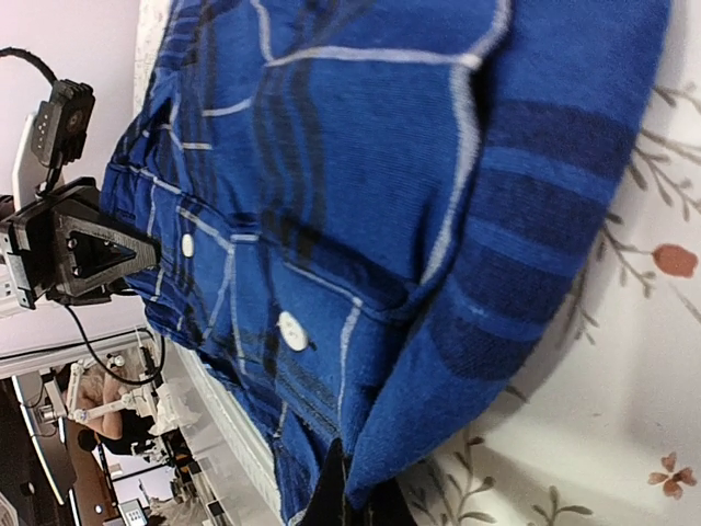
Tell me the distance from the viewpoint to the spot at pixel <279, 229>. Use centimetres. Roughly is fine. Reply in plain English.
Depth: 11 centimeters.
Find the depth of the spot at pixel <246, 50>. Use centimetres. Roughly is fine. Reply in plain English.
I'd say 12 centimeters.
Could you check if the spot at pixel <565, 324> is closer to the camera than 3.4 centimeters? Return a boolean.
false
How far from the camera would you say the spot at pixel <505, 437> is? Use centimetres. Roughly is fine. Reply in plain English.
Estimated at 8 centimeters.
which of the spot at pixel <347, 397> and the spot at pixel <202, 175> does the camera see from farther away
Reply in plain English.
Looks like the spot at pixel <202, 175>.
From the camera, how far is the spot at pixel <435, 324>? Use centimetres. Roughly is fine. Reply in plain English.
The depth is 7 centimeters.
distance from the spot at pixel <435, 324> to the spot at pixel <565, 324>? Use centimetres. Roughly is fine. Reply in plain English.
I get 3 centimeters.
